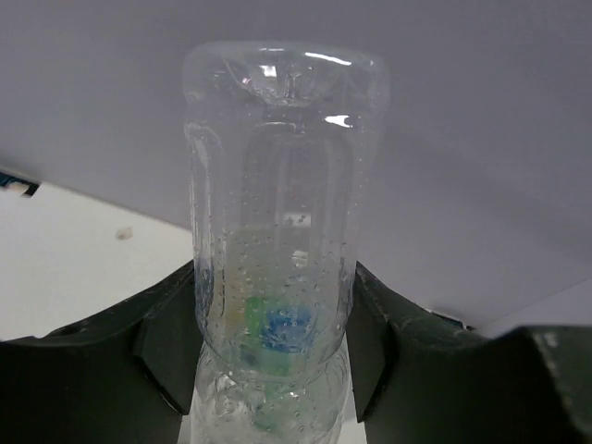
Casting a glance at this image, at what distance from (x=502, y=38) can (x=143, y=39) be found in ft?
1.360

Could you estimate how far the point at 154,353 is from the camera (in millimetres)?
86

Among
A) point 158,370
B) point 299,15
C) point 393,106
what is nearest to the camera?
point 158,370

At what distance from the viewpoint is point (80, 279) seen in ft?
1.812

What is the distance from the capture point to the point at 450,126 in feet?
1.635

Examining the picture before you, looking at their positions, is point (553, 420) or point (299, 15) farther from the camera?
point (299, 15)

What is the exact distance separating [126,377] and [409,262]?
73.1cm

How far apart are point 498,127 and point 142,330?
1.797ft

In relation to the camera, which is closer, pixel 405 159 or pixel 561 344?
pixel 561 344

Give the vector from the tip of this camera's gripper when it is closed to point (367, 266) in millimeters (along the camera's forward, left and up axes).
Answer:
(615, -171, -70)

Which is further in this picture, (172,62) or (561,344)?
(172,62)

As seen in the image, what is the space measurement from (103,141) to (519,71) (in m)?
0.573

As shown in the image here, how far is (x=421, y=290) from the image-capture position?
82.8 centimetres

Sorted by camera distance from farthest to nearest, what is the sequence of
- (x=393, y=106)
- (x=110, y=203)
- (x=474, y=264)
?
1. (x=474, y=264)
2. (x=110, y=203)
3. (x=393, y=106)

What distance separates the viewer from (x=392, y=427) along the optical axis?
8.2 centimetres

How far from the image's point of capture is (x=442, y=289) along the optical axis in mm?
824

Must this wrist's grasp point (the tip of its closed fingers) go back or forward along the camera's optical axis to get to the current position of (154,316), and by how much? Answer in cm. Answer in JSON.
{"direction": "back", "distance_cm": 6.3}

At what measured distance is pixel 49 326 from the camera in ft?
1.639

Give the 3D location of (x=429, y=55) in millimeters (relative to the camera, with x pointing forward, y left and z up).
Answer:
(426, -167, 201)

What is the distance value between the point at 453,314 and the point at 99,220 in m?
0.831

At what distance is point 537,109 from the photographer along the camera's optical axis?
47.0cm

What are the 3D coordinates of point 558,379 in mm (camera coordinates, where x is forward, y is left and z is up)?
(34, -26, -15)

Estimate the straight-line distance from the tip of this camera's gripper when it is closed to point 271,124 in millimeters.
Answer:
58

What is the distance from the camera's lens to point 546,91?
450mm

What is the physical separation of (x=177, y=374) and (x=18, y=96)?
559 mm

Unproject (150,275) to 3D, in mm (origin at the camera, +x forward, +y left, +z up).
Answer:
(609, 233, -83)

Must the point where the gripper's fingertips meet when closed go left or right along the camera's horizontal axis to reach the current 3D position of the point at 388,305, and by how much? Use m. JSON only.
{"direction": "right", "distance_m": 0.031}
